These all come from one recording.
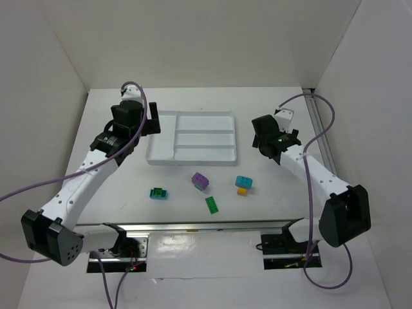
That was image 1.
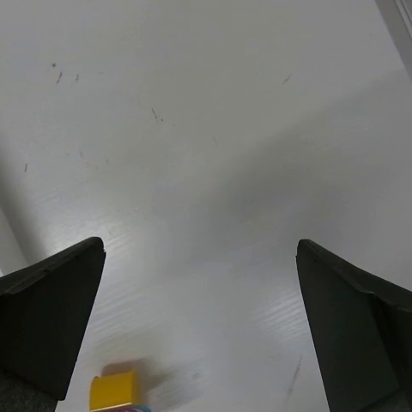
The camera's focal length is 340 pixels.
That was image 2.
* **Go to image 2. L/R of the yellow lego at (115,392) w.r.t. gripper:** left
